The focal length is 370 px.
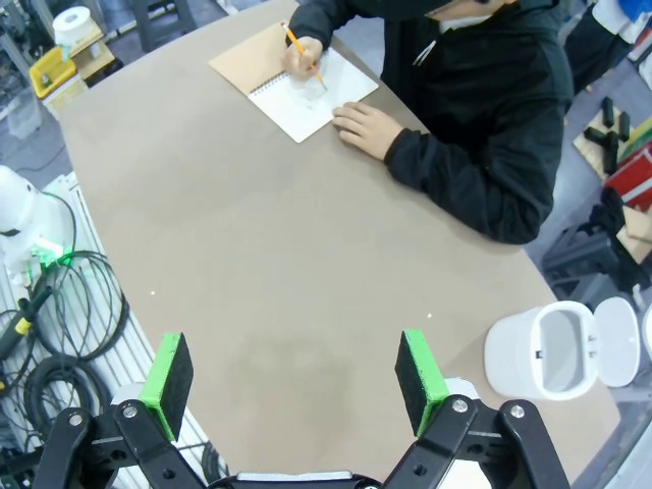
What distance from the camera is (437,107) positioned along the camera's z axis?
25.08 inches

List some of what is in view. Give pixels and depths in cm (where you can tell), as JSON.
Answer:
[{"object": "spiral notebook", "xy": [313, 100], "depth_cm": 64.3}, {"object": "small white bin", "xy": [542, 359]}]

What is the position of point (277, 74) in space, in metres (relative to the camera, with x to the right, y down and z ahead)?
(-0.094, -0.345, 0.656)

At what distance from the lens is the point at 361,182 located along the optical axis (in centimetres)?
60.3

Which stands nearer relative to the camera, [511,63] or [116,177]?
[511,63]

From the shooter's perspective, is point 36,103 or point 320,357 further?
point 36,103

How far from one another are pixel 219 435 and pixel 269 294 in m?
0.222

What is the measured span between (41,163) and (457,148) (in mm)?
1986

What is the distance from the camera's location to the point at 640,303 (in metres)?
1.519

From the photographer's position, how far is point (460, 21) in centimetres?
48.8

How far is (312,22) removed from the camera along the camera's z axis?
2.013 feet

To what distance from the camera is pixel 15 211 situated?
0.504 metres

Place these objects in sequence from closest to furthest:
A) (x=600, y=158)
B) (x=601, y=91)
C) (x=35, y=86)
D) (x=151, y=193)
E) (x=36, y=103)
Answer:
(x=151, y=193), (x=35, y=86), (x=36, y=103), (x=600, y=158), (x=601, y=91)

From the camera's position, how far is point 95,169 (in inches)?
22.73

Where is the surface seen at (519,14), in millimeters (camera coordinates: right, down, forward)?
(293, -363, 424)

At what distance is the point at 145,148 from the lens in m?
0.596

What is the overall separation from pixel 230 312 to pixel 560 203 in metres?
1.814

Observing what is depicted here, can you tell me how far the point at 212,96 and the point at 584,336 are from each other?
0.745 m
